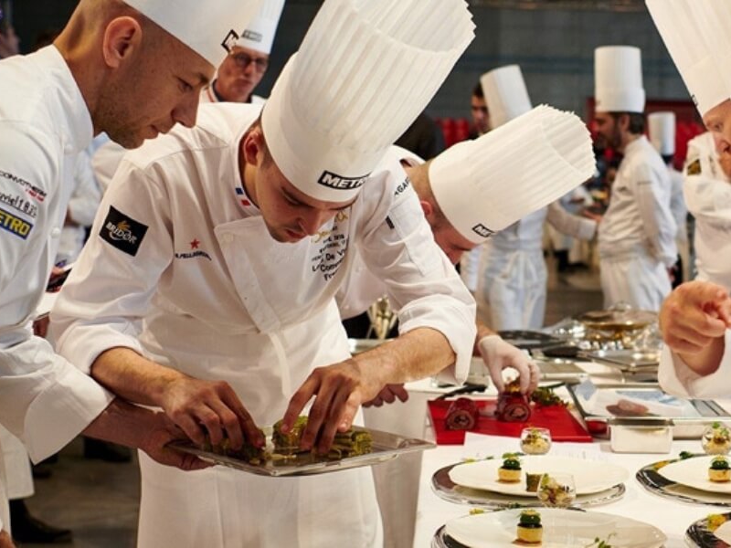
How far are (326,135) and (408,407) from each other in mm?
1330

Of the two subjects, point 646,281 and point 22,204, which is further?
point 646,281

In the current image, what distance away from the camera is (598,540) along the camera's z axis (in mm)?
1615

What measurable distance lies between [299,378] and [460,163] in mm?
721

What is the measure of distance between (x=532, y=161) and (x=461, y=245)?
274 mm

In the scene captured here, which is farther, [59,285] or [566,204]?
[566,204]

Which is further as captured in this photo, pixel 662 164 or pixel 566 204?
pixel 566 204

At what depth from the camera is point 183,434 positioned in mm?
1883

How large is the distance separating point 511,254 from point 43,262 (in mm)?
5589

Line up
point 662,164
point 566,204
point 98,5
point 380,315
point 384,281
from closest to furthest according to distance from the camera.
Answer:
1. point 98,5
2. point 384,281
3. point 380,315
4. point 662,164
5. point 566,204

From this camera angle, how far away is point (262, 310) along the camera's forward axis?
85.3 inches

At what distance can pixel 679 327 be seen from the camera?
80.8 inches

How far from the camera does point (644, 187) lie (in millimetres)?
6490

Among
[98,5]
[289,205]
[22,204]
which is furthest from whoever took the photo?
[289,205]

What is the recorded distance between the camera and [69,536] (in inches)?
177

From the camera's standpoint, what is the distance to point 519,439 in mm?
2533

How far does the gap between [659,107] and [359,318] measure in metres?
9.81

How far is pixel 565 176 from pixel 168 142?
0.98m

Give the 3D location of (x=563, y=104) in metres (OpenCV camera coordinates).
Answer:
(2.33, -1.99, 14.53)

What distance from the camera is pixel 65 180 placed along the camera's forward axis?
1.52 m

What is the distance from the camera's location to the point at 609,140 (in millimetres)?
6835

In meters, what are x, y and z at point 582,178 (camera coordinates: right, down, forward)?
(0.47, -0.21, 2.67)

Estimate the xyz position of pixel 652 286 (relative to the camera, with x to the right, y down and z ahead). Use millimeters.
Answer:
(1567, 67, 6732)
